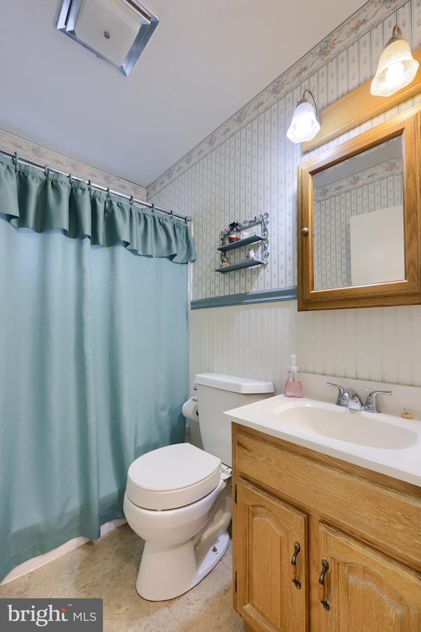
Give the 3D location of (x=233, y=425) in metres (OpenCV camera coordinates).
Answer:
(0.08, 0.39, 0.94)

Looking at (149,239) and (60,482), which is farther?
(149,239)

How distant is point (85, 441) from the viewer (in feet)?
4.49

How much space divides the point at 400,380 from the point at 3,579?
1.86 meters

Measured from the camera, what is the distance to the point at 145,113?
1573mm

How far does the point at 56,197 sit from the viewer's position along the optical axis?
4.33 feet

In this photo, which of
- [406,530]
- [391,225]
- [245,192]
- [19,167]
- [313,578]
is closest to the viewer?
[406,530]

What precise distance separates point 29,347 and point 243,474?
112 cm

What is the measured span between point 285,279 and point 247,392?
1.90 feet

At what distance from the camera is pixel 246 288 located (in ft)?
4.91

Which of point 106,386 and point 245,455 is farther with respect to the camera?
point 106,386

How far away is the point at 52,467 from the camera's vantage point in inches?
50.5

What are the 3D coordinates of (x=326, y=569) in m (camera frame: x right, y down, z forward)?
(0.30, 0.66, 0.69)

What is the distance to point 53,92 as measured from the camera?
145 cm

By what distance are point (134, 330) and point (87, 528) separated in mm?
1047

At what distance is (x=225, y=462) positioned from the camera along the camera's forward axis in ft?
4.47

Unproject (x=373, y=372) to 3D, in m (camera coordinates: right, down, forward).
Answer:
(0.62, 0.21, 1.01)

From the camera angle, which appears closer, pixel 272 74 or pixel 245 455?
pixel 245 455

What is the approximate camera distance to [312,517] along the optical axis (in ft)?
2.37

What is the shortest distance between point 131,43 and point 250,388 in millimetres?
1663

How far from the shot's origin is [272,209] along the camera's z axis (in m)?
1.38

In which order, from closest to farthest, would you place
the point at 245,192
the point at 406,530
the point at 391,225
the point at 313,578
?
the point at 406,530
the point at 313,578
the point at 391,225
the point at 245,192

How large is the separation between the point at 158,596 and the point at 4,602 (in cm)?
61
